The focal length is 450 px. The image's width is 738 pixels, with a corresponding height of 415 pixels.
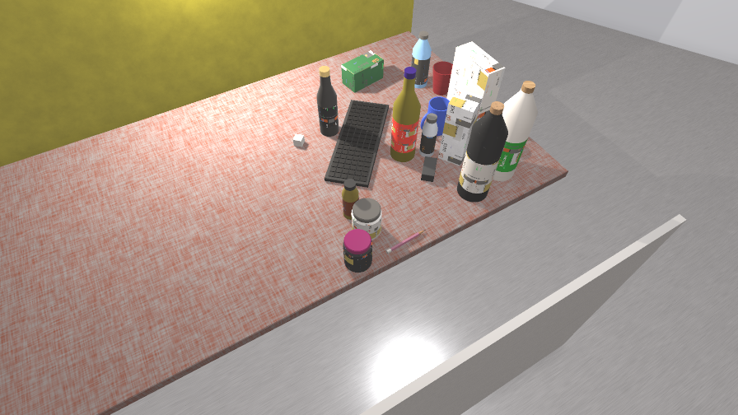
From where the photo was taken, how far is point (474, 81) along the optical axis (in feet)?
4.336

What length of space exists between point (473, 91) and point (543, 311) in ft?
2.318

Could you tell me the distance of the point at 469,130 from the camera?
1.224 meters

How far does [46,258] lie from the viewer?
1138mm

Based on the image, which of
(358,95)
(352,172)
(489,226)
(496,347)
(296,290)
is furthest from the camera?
(489,226)

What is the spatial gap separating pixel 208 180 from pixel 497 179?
2.763 ft

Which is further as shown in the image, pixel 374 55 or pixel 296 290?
pixel 374 55

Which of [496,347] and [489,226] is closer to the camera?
[496,347]

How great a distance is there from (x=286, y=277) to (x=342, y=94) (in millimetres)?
720

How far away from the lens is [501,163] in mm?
1249

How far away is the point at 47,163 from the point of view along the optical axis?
1336mm

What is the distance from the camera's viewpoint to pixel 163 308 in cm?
105.9

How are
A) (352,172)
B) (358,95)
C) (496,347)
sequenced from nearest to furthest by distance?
(496,347) → (352,172) → (358,95)

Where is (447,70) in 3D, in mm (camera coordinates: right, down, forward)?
(268, -468, 1518)

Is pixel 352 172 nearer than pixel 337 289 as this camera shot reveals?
No

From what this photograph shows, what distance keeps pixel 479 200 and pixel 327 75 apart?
1.818 ft

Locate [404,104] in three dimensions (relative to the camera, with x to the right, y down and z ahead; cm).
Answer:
(9.3, -27.6, 118.8)

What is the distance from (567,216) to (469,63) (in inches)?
45.13

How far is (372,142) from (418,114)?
0.206 m

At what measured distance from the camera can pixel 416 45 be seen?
4.773 feet

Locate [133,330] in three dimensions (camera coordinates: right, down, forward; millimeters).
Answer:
(-541, 284, 1025)

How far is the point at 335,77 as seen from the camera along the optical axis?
5.231 feet

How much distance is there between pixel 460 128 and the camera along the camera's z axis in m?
1.233
